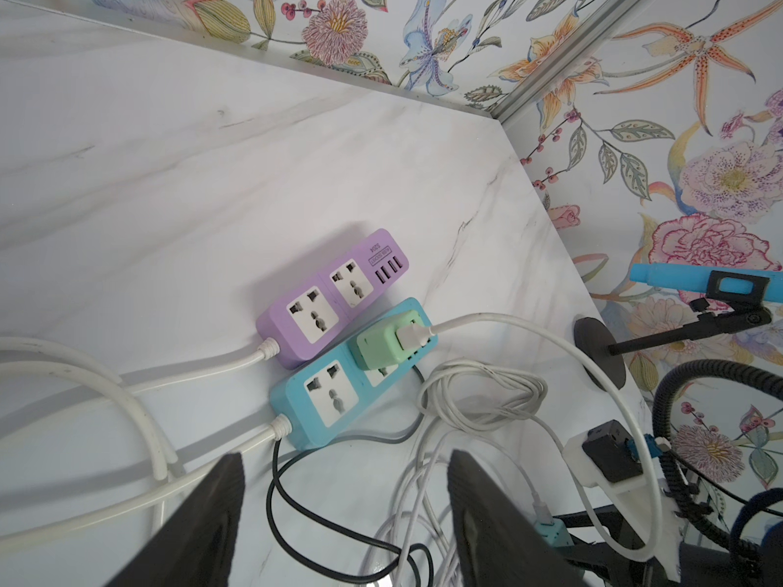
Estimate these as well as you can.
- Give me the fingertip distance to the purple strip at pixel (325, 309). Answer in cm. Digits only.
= 16.8
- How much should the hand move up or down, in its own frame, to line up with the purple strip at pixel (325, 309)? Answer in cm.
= down 4.5
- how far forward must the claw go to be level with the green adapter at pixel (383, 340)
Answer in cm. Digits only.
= 12.5
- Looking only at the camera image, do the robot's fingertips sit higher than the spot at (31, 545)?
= yes
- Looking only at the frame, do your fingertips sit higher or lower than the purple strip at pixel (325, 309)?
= lower
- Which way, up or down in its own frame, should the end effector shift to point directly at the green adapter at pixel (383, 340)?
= down
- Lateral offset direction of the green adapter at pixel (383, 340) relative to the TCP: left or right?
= right
